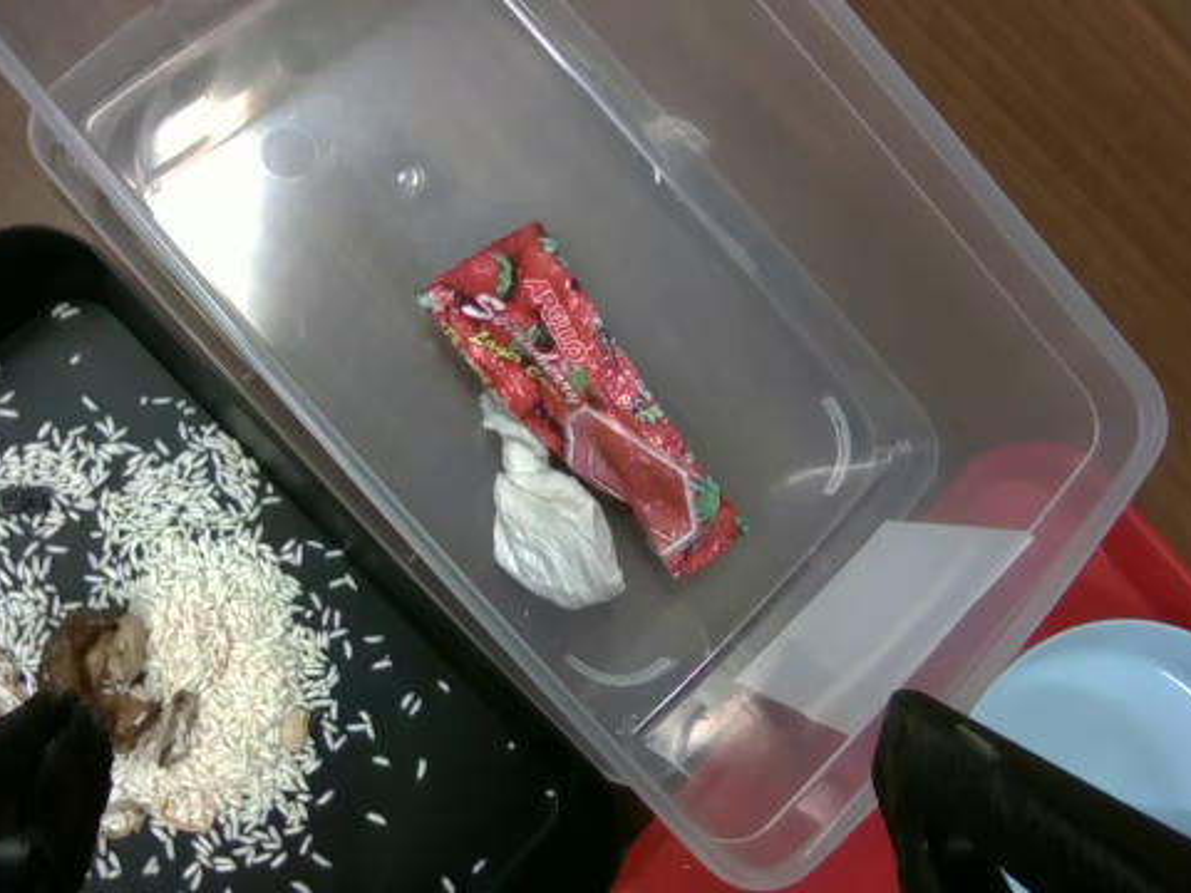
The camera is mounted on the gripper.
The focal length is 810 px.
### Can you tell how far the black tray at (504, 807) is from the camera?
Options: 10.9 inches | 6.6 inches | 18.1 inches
10.9 inches

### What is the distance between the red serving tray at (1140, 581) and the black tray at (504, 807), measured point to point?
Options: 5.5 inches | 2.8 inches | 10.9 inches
10.9 inches

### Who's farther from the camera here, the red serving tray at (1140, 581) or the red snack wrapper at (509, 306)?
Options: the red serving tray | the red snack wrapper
the red serving tray

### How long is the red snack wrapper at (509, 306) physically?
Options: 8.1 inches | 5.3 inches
5.3 inches

